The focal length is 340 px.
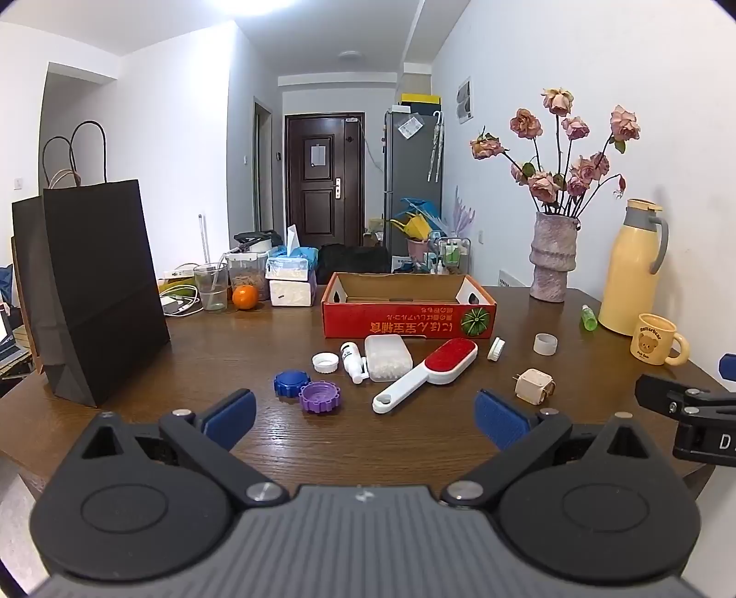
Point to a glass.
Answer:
[212, 287]

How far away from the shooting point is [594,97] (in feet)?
2.687

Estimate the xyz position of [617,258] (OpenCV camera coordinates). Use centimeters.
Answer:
(57.9, -11.2, 63.3)

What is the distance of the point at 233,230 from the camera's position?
301.5 centimetres

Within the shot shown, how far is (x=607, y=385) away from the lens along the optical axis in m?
0.462

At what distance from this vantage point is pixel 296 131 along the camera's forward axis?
4.539m

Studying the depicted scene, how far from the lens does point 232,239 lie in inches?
118.51

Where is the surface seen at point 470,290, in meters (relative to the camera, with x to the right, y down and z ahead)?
(0.241, -0.038, 0.772)

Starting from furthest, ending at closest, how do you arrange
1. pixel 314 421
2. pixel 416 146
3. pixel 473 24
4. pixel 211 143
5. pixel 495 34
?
1. pixel 416 146
2. pixel 211 143
3. pixel 473 24
4. pixel 495 34
5. pixel 314 421

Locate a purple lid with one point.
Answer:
(320, 396)

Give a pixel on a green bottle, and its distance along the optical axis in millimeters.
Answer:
(588,316), 683 millimeters

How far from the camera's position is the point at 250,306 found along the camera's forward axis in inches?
30.76

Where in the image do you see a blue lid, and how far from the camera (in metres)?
(291, 383), 0.466 metres

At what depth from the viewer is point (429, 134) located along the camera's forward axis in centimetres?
304.2

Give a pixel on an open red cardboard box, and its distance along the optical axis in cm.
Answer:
(408,316), 62.8 cm

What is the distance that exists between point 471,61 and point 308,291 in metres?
2.308

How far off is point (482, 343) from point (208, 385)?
486 mm

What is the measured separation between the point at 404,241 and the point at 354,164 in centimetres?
205.8

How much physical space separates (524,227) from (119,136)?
3.614 metres

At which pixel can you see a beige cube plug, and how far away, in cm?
(534, 385), 43.1 cm

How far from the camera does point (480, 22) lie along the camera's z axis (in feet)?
5.374

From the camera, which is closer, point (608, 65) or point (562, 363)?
point (562, 363)
